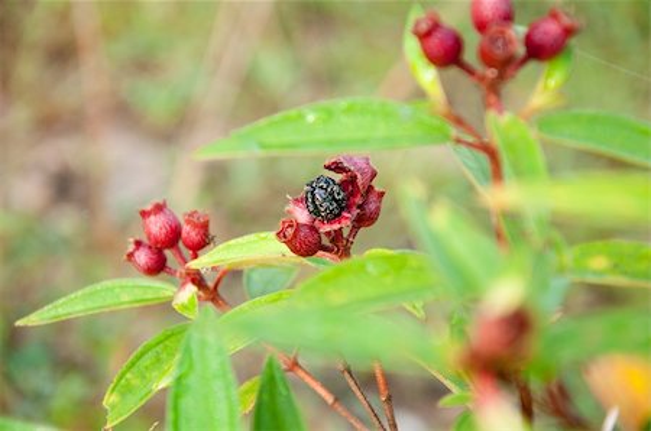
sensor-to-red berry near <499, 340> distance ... 23.7cm
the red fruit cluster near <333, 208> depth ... 34.1cm
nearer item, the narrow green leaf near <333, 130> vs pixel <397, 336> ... pixel <397, 336>
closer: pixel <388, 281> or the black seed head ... pixel <388, 281>
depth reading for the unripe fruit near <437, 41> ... 33.1cm
